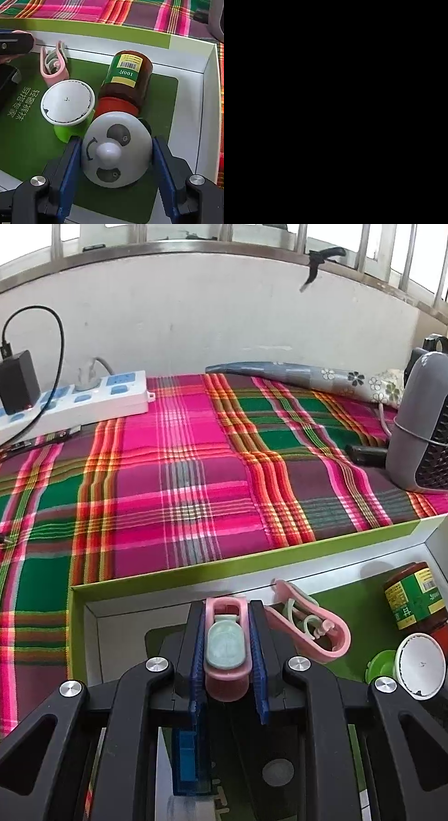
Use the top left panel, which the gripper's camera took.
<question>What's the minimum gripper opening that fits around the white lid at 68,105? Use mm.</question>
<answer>34 mm</answer>
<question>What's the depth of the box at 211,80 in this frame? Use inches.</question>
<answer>5.4 in</answer>
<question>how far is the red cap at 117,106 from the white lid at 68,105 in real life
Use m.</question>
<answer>0.029 m</answer>
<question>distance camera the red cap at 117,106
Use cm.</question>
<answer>12.1 cm</answer>
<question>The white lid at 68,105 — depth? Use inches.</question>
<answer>4.6 in</answer>
